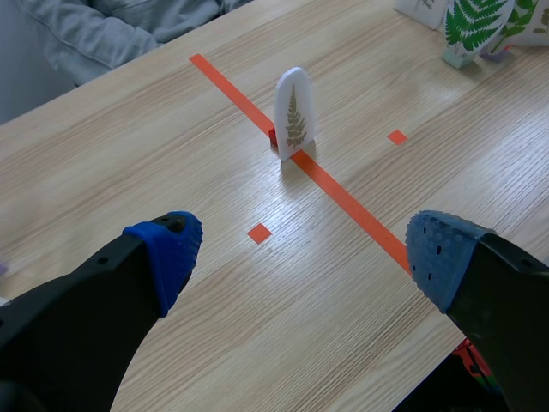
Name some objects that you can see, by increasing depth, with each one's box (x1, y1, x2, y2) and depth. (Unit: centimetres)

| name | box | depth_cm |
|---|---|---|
| red plastic object | [453, 339, 492, 378] | 30.7 |
| orange tape strip | [190, 55, 410, 274] | 36.7 |
| orange square sticker | [248, 223, 272, 245] | 37.7 |
| white fern card | [274, 67, 314, 161] | 38.0 |
| orange square sticker | [388, 130, 407, 145] | 43.1 |
| green fern card | [444, 0, 515, 56] | 44.2 |
| gray fabric clothing | [14, 0, 251, 85] | 69.2 |

